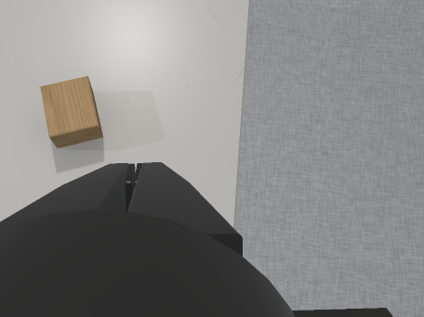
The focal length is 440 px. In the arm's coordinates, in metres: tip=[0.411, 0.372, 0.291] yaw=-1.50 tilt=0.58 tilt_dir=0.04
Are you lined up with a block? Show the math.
Block: at (71, 112)
Going straight down, the gripper lands at: (148, 243)
Offset right in the picture: about -0.064 m
Offset up in the picture: about 0.106 m
Picture right, in the arm's axes = (cos(yaw), sin(yaw)) = (cos(-1.50), sin(-1.50)) = (0.071, -0.997)
Picture up, in the arm's axes = (-sin(yaw), cos(yaw)) = (0.997, 0.071)
Move = offset right * picture right + offset up * picture up = -0.064 * (0.071, -0.997) + 0.106 * (0.997, 0.071) = (0.101, 0.071) m
Target = tip + move = (0.411, 0.372) + (0.101, 0.071) = (0.512, 0.443) m
Length of the move = sqrt(0.101^2 + 0.071^2) = 0.123 m
Lined up (within 0.02 m)? 0.123 >= 0.02, so no
